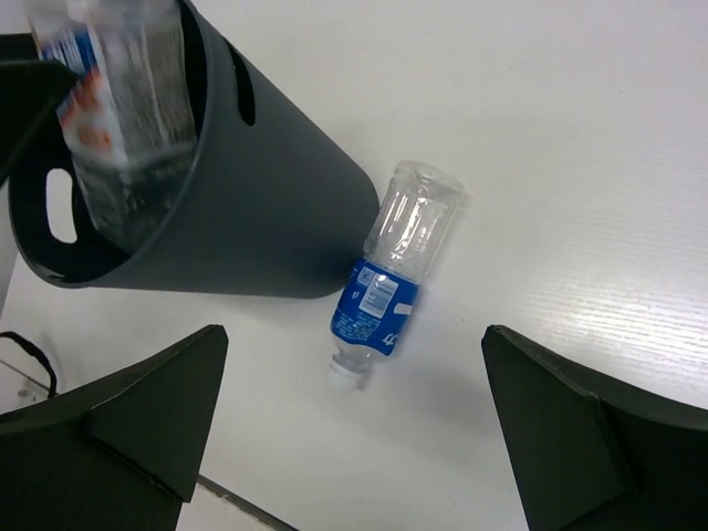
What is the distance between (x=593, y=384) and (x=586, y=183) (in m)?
0.31

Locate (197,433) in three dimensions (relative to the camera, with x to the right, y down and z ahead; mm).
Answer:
(-47, 46, 122)

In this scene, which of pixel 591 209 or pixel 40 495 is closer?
pixel 40 495

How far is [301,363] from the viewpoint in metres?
0.45

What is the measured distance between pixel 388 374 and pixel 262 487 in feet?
0.62

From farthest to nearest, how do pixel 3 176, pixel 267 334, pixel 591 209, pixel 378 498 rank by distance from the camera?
pixel 267 334
pixel 378 498
pixel 591 209
pixel 3 176

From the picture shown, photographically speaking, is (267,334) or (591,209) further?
(267,334)

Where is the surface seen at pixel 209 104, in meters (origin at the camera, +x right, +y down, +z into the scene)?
(-0.076, -0.083, 0.216)

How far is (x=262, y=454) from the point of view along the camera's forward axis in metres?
0.46

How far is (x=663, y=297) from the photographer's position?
1.035 ft

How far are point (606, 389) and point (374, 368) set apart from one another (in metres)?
0.34

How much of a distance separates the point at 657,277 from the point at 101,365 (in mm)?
660

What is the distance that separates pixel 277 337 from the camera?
0.47m

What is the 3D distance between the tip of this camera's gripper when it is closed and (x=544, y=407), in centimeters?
6.7

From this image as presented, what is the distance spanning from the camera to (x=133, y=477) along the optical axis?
8.8 cm

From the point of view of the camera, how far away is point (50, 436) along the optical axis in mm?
65

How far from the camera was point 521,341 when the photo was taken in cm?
12.4

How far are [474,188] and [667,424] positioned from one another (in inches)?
13.71

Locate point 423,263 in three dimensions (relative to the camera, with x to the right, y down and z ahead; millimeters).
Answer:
(52, -6, 371)

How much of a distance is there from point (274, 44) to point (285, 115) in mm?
315

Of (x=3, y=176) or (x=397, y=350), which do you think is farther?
(x=397, y=350)

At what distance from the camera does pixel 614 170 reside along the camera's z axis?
1.124 ft

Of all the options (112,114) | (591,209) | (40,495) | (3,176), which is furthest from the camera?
(591,209)

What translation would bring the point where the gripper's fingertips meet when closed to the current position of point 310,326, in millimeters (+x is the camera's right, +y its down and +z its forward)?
(-51, 36, 304)

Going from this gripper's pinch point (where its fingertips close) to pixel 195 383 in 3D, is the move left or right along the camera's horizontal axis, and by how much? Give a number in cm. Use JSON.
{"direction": "left", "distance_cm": 4.3}

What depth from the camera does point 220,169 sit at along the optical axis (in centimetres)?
22.7

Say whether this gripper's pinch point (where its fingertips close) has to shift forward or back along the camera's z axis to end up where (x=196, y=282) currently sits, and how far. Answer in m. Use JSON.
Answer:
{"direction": "forward", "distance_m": 0.130}
